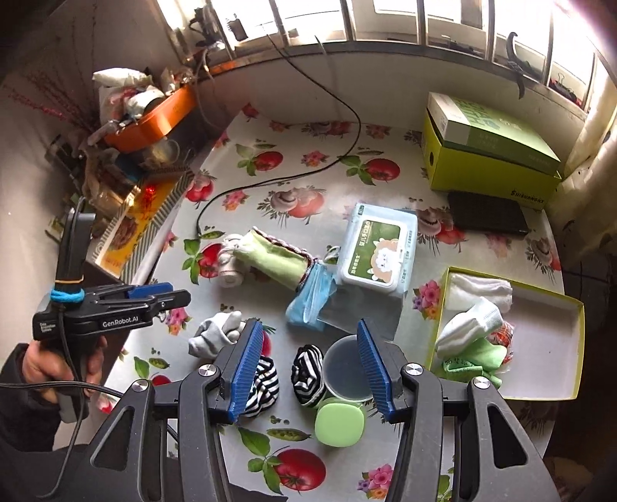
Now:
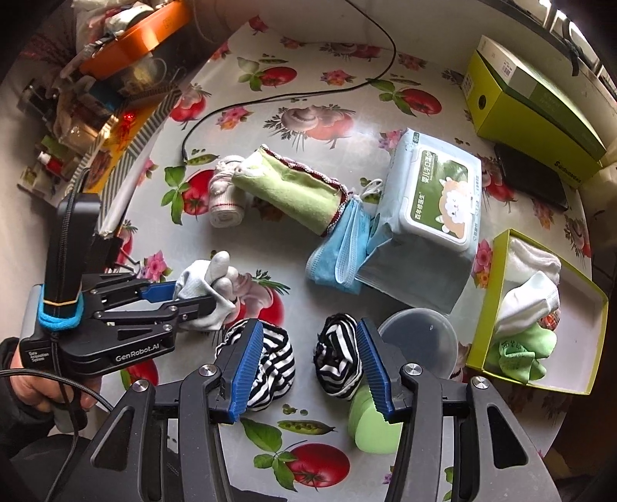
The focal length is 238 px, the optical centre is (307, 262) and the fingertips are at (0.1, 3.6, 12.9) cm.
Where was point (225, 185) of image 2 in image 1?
[228, 257]
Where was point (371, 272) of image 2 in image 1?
[328, 314]
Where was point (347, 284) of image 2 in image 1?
[311, 323]
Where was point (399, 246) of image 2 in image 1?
[344, 294]
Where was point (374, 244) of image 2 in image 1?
[329, 294]
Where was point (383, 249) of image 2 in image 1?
[333, 297]
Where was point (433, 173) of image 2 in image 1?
[369, 237]
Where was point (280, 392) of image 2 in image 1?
[267, 404]
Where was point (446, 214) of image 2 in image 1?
[376, 266]
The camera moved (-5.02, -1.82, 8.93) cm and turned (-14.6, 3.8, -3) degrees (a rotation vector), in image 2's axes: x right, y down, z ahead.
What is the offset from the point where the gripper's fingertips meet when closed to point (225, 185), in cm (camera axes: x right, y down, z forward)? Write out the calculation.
Match in image 1: (228, 257)
Lens distortion: too large to triangulate
Estimated depth ≈ 22.6 cm
Right of the camera ≈ -8.6 cm
Down from the camera ≈ -8.0 cm
Offset = (right, down, depth) - fingertips = (-8.6, -8.0, 22.6) - (0.1, 3.6, 12.9) = (-8.7, -11.6, 9.7) cm
Would the fingertips close on that exact spot? no
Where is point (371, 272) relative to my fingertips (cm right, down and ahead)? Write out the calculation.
Match in image 1: (328, 314)
Lens distortion: small
Corrected for the turn = (328, 314) rotated by (14.6, -3.8, 3) degrees = (311, 253)
Disparity in x = 311 - 371 = -60 px
Pixels from centre = 311 - 307 = 4 px
Depth = (focal length · move right - pixels from centre · move ahead) / disparity = (238 · (-5.02) - 4 · 8.93) / (-60) = (-1194.76 - 35.72) / (-60) = -1230.48 / (-60) = 20.5 cm
Right of the camera = (x - centre x) · depth / focal length = (371 - 307) · 20.5 / 238 = 5.5 cm
Down from the camera = (y - centre y) · depth / focal length = (272 - 262) · 20.5 / 238 = 0.9 cm
Offset = (right, down, depth) - fingertips = (5.5, 0.9, 20.5) - (0.1, 3.6, 12.9) = (5.4, -2.7, 7.6) cm
Would the fingertips close on that exact spot? no
